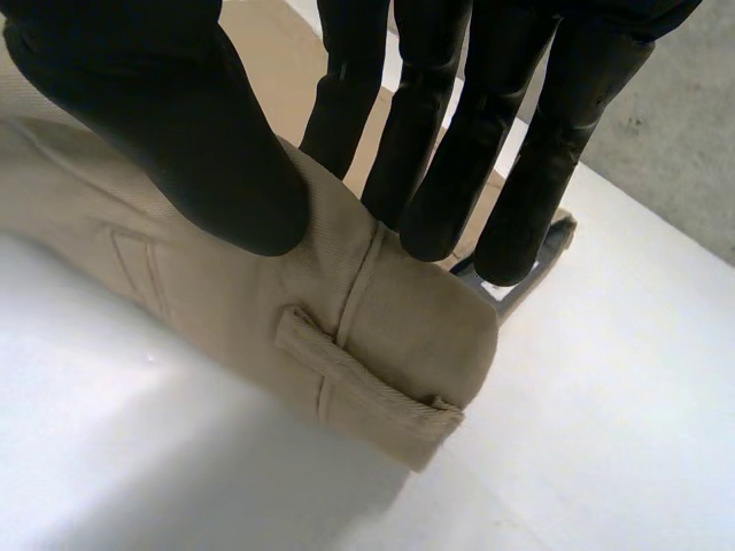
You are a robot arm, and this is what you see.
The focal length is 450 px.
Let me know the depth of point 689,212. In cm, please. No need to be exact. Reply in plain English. Looks like 57 cm.
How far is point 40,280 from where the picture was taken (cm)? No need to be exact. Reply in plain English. I'd estimate 19 cm.
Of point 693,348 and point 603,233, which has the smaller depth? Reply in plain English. The closer one is point 693,348.
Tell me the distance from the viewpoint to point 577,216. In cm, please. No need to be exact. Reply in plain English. Its depth is about 47 cm.
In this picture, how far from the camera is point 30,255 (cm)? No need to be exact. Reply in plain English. Approximately 19 cm.
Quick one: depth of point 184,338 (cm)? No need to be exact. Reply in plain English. About 19 cm from the camera.
